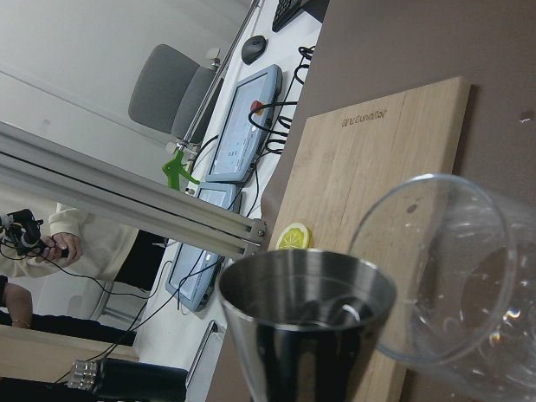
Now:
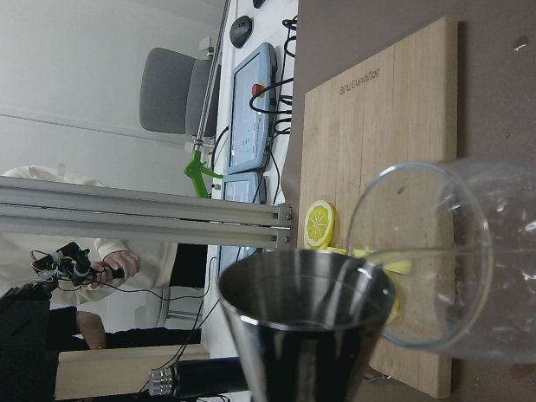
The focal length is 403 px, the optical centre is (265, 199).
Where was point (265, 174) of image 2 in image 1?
[243, 190]
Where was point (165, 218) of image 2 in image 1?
[139, 203]
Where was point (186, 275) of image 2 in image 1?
[135, 274]
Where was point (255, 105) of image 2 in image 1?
[252, 118]
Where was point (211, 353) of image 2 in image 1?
[141, 359]
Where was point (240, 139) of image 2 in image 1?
[227, 150]
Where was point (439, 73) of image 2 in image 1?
[444, 126]
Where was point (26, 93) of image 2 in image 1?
[20, 51]
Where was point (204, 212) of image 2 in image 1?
[179, 207]
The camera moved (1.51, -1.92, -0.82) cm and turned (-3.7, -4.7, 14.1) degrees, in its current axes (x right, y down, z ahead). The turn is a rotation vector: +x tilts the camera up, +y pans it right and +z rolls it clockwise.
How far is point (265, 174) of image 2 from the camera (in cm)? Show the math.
In image 1: (243, 190)
Lens distortion: small
Without the rotation = (243, 190) rotated by (3.7, 4.7, -14.1) degrees = (271, 166)
Shift in y = 166 - 174 = -8 px, too small to triangulate
Depth by eye ≈ 94.0 cm
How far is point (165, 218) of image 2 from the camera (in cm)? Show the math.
In image 1: (139, 203)
Lens distortion: small
Without the rotation = (139, 203) rotated by (3.7, 4.7, -14.1) degrees = (176, 203)
Shift in y = 203 - 218 = -15 px
Pixels from centre = 203 - 199 = 4 px
Depth = (focal length · move down - pixels from centre · move ahead) / shift = (403 · (-1.92) - 4 · (-0.82)) / (-15) = (-773.76 - (-3.28)) / (-15) = -770.48 / (-15) = 51.4 cm
